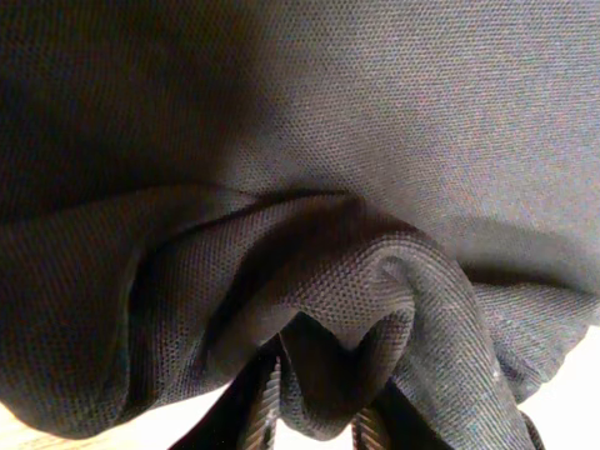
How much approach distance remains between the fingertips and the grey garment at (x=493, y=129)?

~1.1 inches

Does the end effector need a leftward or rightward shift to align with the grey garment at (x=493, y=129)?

right

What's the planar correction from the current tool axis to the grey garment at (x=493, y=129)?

right: 1.7 inches, up: 2.0 inches

